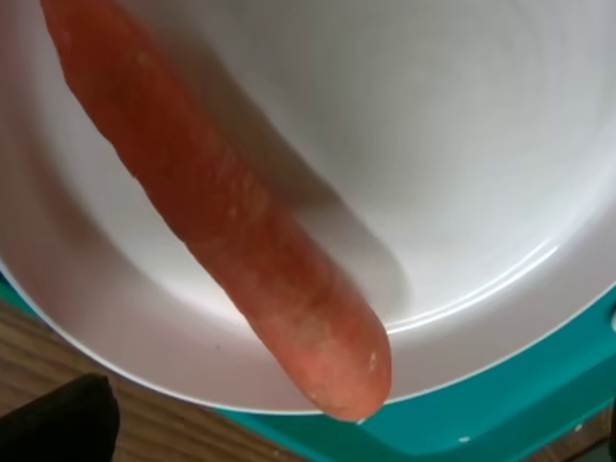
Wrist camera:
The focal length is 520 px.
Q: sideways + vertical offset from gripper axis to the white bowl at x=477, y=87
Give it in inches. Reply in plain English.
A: Aligning the claw with the white bowl at x=477, y=87 in the end effector's frame takes 1.2 inches right and 1.7 inches up.
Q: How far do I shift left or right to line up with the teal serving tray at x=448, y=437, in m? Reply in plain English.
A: The lateral move that lines the hand up with the teal serving tray at x=448, y=437 is 0.041 metres right.
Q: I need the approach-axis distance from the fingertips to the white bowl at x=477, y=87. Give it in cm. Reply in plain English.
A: Along the tool axis, the white bowl at x=477, y=87 sits beyond the tool tip by 6.5 centimetres.
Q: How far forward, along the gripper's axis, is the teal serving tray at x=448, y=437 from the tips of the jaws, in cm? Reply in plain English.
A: Along where the gripper points, the separation between its tips and the teal serving tray at x=448, y=437 is 11.3 centimetres.
